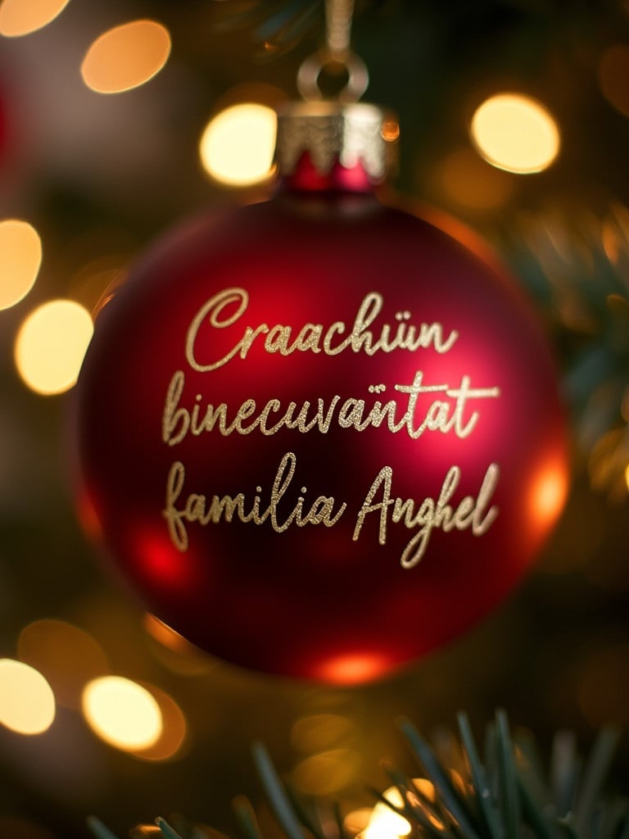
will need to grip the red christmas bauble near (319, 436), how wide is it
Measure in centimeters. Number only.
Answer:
7.7
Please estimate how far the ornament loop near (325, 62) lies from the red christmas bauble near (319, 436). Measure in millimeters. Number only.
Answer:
76
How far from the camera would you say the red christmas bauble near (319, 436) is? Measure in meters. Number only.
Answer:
0.198
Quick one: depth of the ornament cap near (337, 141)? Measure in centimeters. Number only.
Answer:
21.6
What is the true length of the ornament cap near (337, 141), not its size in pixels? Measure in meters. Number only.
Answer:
0.020
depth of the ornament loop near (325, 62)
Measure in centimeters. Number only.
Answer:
23.6
